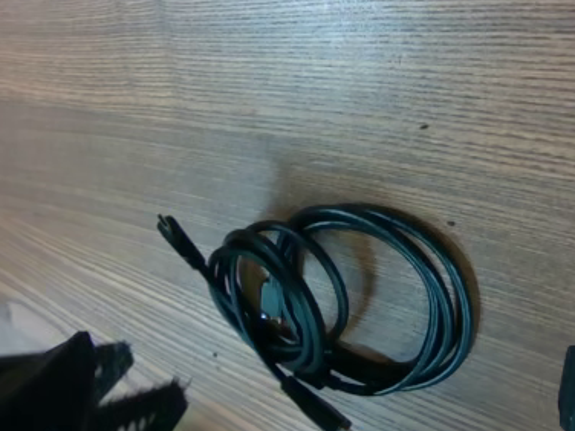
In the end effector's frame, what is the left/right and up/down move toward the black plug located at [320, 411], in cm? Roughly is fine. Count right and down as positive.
[-1, 16]

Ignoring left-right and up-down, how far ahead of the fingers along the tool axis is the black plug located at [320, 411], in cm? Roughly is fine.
13

